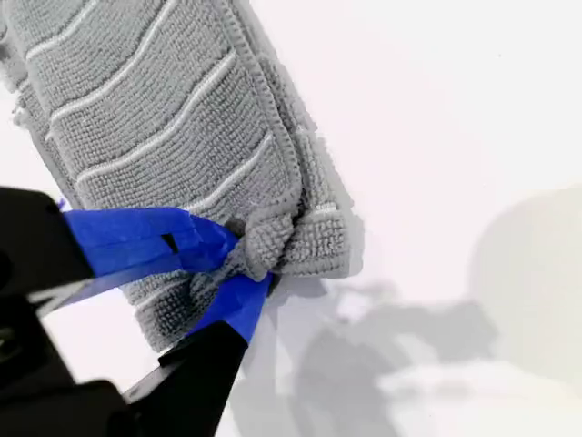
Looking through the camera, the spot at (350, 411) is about 14.6 centimetres away.
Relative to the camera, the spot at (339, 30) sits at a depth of 12.2 centimetres.
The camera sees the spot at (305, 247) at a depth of 13.2 centimetres.
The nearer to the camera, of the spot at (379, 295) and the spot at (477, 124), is the spot at (477, 124).
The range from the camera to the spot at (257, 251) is 12.8 centimetres.
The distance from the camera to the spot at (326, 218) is 12.8 centimetres.
